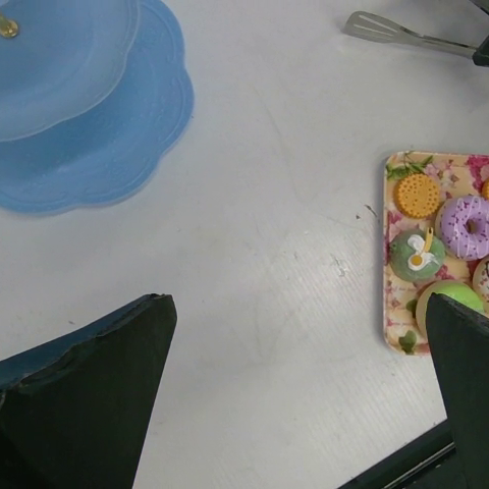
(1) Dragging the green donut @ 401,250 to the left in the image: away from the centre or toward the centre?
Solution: Toward the centre.
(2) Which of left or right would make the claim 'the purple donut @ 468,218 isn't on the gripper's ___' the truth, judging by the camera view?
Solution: Left.
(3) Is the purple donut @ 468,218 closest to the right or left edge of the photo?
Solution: Right.
